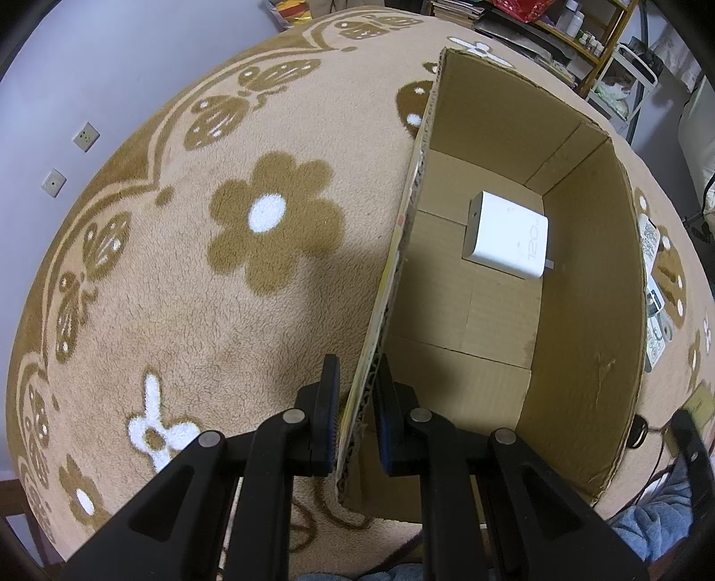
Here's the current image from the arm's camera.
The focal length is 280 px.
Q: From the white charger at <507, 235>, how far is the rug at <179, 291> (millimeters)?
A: about 251 millimeters
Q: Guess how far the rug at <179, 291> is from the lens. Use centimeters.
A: about 18.8 centimeters
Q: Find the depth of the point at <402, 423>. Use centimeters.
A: about 7.4 centimeters
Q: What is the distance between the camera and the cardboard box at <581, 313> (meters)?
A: about 0.140 meters
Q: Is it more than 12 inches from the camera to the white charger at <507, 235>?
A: no
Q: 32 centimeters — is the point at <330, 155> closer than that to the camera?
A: yes
